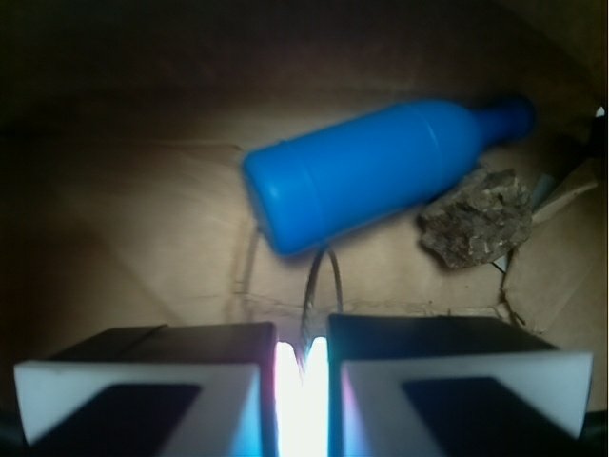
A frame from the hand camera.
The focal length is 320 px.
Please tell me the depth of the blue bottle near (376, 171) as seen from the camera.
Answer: Around 9.0 centimeters
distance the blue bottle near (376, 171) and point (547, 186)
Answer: Around 8.7 centimeters
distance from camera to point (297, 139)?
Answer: Around 9.2 centimeters
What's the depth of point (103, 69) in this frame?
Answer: Around 9.5 centimeters
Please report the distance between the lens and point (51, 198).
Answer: Around 10.5 centimeters
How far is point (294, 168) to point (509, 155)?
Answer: Around 9.6 centimeters
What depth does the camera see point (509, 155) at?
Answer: Around 12.2 centimeters
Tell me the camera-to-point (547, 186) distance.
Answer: Around 12.1 centimeters
